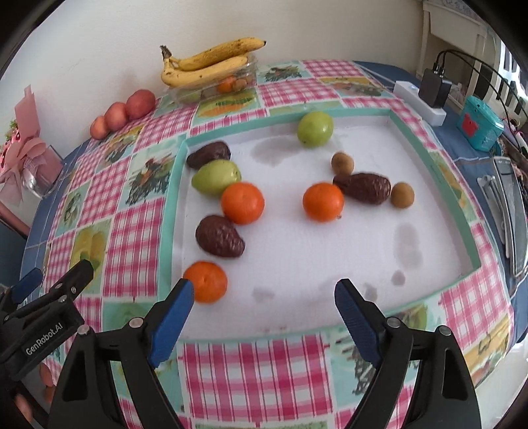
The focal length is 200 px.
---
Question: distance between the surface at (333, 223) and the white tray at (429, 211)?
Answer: ~11.7 centimeters

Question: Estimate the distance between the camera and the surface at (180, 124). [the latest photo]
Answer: ~30.0 centimeters

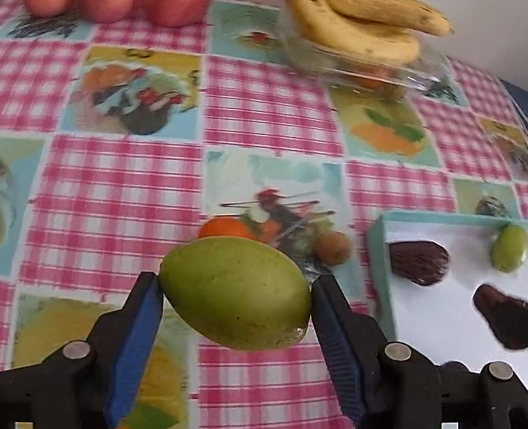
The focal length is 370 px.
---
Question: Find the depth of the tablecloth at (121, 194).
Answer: ~25.0 centimeters

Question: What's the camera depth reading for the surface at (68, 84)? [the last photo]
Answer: ~27.6 centimeters

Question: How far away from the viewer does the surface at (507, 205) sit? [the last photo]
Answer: ~35.8 centimeters

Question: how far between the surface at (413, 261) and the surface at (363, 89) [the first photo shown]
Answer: ~31.3 centimeters

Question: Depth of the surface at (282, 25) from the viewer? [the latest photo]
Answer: ~33.9 centimeters

